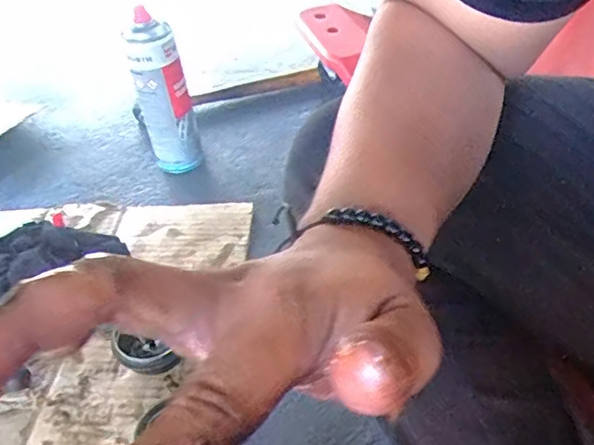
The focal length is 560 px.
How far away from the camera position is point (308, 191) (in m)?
0.483

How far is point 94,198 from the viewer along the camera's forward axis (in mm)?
750

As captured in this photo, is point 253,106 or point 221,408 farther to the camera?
point 253,106

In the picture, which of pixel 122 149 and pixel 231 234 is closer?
pixel 231 234

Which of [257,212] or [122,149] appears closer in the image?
[257,212]

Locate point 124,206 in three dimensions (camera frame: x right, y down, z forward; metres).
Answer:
(-0.224, -0.021, 0.726)

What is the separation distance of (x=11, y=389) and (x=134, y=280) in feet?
1.484

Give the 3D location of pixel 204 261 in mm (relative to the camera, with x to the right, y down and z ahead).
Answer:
(-106, 44, 641)

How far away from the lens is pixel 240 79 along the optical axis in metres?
0.919

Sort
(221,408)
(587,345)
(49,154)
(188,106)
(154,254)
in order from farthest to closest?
(49,154)
(188,106)
(154,254)
(587,345)
(221,408)

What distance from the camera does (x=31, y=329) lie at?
0.147 metres

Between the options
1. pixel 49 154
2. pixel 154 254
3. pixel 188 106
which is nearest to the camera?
pixel 154 254

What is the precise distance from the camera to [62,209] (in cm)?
72.6

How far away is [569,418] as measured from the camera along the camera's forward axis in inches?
14.53

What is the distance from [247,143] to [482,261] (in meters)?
0.479

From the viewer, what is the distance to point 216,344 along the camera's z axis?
16.3 cm

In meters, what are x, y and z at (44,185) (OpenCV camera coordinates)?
(-0.355, -0.052, 0.786)

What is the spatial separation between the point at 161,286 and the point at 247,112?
2.297 feet

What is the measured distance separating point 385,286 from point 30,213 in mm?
656

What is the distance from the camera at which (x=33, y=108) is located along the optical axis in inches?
36.49

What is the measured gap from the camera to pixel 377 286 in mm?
187

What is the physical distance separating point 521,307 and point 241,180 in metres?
0.444

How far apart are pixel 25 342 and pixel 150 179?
65.3 cm
